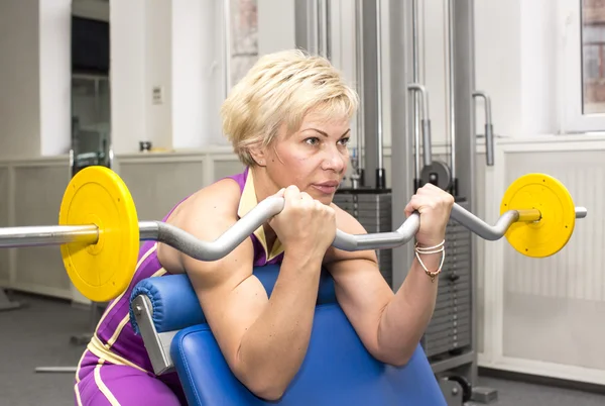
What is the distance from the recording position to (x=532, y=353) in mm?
3398

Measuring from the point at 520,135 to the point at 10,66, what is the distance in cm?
421

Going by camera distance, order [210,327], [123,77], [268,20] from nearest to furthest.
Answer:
[210,327] → [268,20] → [123,77]

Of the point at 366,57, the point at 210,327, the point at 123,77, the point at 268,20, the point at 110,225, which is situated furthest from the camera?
the point at 123,77

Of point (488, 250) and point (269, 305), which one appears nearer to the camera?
point (269, 305)

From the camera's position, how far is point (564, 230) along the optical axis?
1.69m

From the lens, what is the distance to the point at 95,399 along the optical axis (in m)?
1.43

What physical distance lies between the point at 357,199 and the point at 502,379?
1169 mm

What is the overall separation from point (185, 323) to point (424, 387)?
20.7 inches

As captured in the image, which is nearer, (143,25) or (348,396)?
(348,396)

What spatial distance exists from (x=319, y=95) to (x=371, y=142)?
1.93m

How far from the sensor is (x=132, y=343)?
1513 millimetres

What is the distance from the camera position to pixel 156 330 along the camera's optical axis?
4.21 ft

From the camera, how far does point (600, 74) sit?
3.55m

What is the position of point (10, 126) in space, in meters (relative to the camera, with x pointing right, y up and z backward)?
(-2.32, 0.60, -6.08)

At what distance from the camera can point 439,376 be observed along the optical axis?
10.7 ft

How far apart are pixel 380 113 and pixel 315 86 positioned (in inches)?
74.2

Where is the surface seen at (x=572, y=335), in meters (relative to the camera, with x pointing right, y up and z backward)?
(1.16, -0.57, -3.29)

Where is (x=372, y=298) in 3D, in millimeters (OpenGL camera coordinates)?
(140, -190, -1529)

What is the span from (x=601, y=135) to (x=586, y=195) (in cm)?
25

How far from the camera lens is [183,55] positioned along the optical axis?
17.0 feet

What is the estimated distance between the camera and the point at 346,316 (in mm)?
1519
